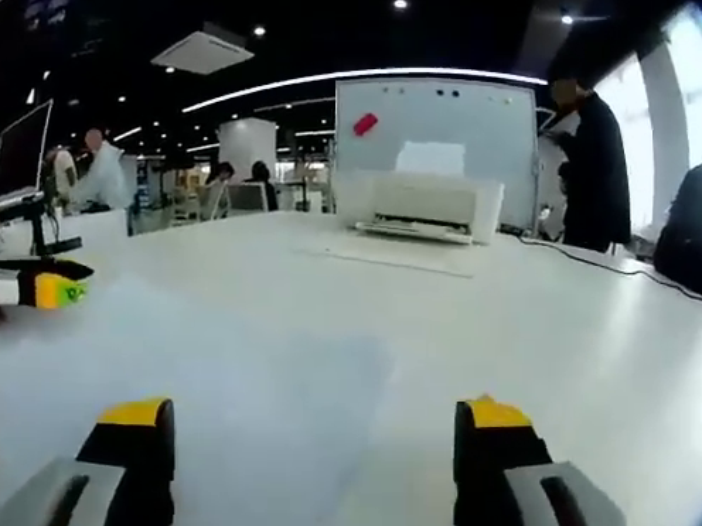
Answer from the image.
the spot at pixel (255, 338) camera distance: 7.9 inches.
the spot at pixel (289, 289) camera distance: 12.1 inches.
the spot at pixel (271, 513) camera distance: 3.0 inches.
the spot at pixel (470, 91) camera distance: 39.7 inches.
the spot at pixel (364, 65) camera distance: 144.8 inches.
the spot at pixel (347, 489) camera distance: 3.6 inches.
